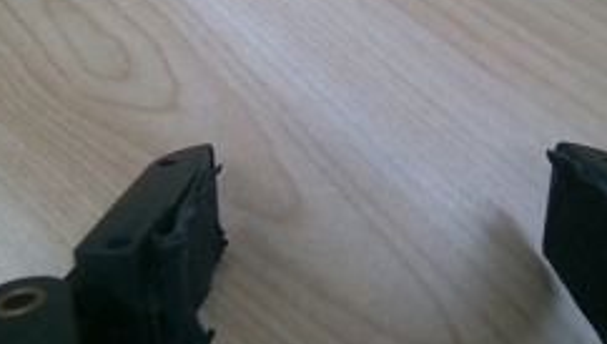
Question: What's the depth to pixel (435, 302)? Give it in millimeters.
Answer: 105 millimeters

Question: What's the depth to pixel (216, 259)? Give it in millimeters.
Answer: 105 millimeters

Question: What's the depth to pixel (515, 252)? Give it in millimeters.
Answer: 109 millimeters

Question: What's the depth to pixel (512, 79)? Give it in millimeters.
Answer: 124 millimeters

Question: What's the depth to pixel (425, 290)? Give it in millimeters.
Answer: 106 millimeters

Question: What's the depth to pixel (56, 59)? Give it in millimeters.
Answer: 125 millimeters

Question: Where along the depth axis is pixel (545, 28), counting from the camera? Give it in millimeters.
Answer: 129 millimeters

